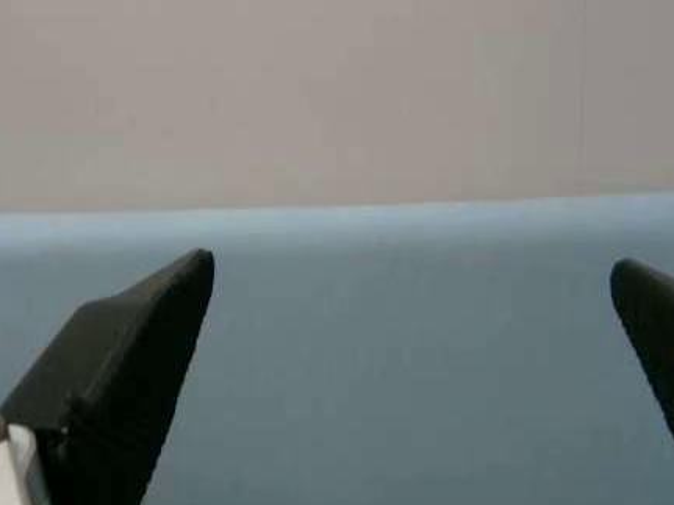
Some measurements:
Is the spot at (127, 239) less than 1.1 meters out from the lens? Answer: Yes
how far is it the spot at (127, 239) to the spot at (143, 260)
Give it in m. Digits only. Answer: 0.020
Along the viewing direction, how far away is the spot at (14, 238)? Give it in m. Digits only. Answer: 0.490
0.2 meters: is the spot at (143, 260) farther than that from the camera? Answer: Yes
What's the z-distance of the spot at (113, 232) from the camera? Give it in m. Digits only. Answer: 0.463
